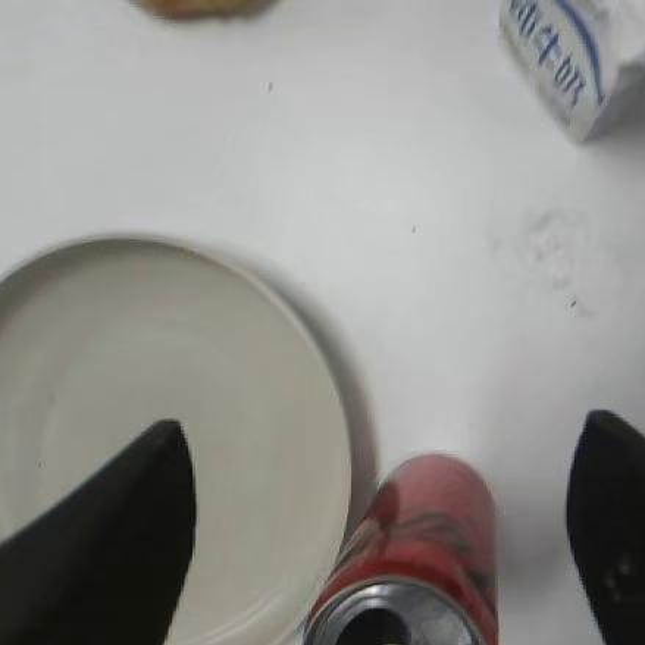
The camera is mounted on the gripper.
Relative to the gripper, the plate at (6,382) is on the left.
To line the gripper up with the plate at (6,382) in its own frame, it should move 17.9 centimetres to the left and 9.7 centimetres down.
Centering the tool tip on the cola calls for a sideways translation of 0.8 centimetres to the right.
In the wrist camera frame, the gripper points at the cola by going down.
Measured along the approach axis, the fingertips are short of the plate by 21.4 centimetres.
